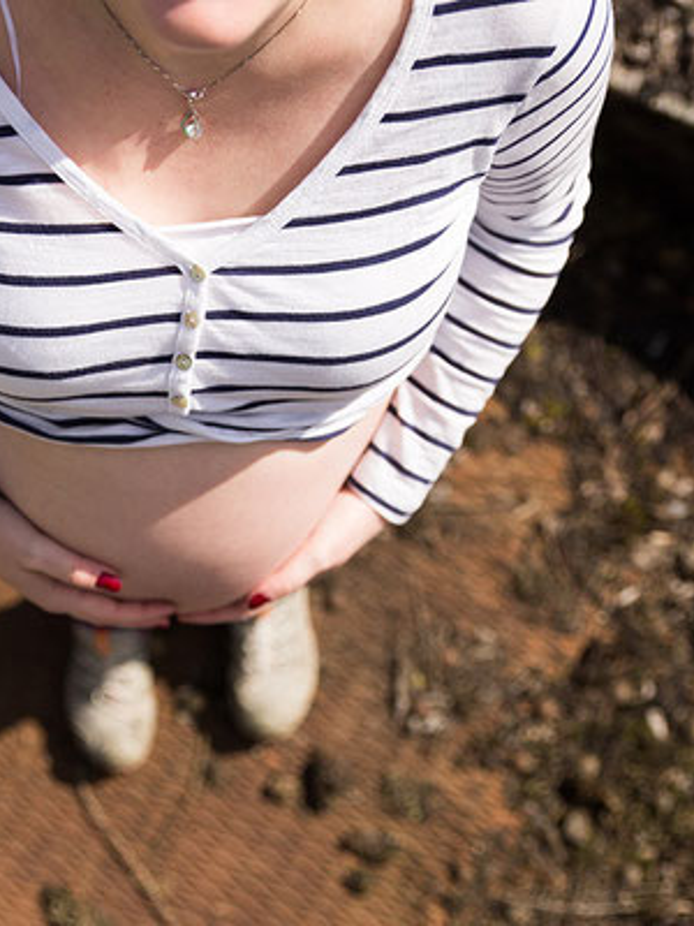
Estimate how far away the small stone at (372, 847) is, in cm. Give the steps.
Edge pixels: (345, 833), (391, 860)
Real size ≈ 9.3 cm
Size in the image = √((391 − 345)² + (860 − 833)²) = 53 px
Focal length ≈ 1190 px
Distance from the camera = focal length × real size ÷ size in the image = 1190 × 9.3 ÷ 53 = 208.8 cm
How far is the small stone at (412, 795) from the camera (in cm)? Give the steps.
Edge pixels: (380, 791), (434, 805)
Real size ≈ 10.2 cm
Size in the image = √((434 − 380)² + (805 − 791)²) = 56 px
Distance from the camera = focal length × real size ÷ size in the image = 1190 × 10.2 ÷ 56 = 216.8 cm
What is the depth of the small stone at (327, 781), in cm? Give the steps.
Edge pixels: (318, 749), (318, 813)
Real size ≈ 11.4 cm
Size in the image = 813 − 749 = 64 px
Distance from the camera = focal length × real size ÷ size in the image = 1190 × 11.4 ÷ 64 = 212.0 cm
